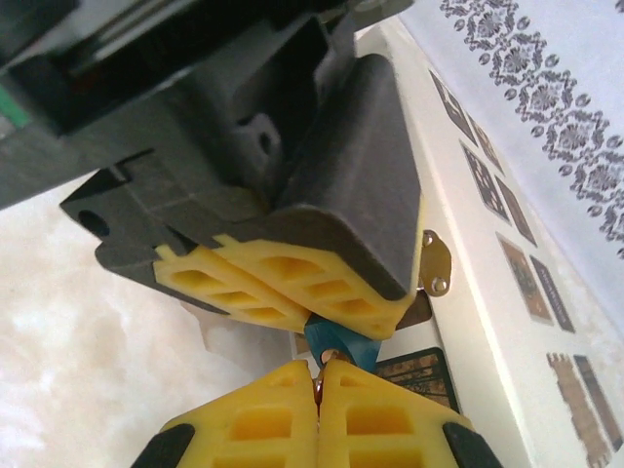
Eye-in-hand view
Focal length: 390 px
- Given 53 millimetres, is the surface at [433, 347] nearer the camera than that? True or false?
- false
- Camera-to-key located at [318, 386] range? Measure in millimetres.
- approximately 78 millimetres
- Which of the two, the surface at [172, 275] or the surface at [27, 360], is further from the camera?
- the surface at [27, 360]
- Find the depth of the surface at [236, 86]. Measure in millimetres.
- approximately 44 millimetres
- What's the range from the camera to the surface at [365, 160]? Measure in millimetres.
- approximately 63 millimetres
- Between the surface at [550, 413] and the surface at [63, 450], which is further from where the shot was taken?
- the surface at [63, 450]
